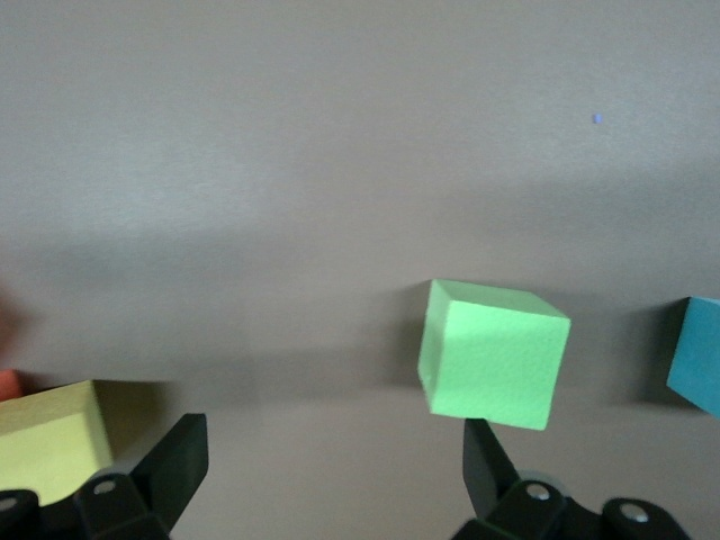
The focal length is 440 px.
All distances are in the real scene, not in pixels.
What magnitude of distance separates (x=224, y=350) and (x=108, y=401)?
0.308ft

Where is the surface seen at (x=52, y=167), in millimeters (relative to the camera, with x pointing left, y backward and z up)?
(196, -272, 68)

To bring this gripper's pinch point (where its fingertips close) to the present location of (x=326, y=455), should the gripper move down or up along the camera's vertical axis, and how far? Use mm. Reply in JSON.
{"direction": "down", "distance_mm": 61}

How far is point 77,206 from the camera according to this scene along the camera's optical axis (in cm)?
27.6

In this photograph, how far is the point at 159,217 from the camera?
274mm

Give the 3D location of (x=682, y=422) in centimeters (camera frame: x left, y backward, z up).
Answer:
(-20.5, -27.8, -9.5)

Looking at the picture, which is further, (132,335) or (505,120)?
(132,335)

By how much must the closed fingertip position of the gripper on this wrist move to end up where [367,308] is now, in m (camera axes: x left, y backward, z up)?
(-0.013, -0.112, 0.041)

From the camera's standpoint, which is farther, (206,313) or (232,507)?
(232,507)

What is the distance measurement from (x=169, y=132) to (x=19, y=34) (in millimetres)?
103

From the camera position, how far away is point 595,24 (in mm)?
239

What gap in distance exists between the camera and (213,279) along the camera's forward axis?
10.98 inches

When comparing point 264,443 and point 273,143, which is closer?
point 273,143

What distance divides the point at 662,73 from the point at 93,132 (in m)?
0.335

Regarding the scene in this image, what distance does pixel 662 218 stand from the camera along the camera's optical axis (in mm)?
256

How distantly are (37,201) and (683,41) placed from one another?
39.5 centimetres

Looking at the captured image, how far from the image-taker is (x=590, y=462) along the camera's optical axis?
0.286 metres

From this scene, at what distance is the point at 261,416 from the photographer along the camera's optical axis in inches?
11.58

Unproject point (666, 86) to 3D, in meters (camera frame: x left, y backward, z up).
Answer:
(-0.170, -0.243, 0.106)

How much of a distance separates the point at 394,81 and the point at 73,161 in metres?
0.204

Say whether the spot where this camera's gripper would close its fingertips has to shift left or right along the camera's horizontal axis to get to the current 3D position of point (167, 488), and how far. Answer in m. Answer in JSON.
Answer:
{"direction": "left", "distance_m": 0.044}

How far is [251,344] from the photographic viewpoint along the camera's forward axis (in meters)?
0.285

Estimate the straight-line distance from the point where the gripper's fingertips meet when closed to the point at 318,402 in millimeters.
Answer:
129

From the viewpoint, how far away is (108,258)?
0.281 metres

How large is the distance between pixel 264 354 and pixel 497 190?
0.588 ft
